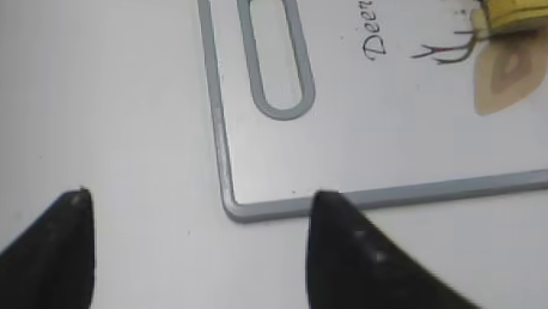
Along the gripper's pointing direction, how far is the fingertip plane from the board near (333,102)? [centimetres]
23.7 cm.

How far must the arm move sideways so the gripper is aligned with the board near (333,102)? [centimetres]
Right: 8.6 cm.

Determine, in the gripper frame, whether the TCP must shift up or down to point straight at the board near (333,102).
Down.

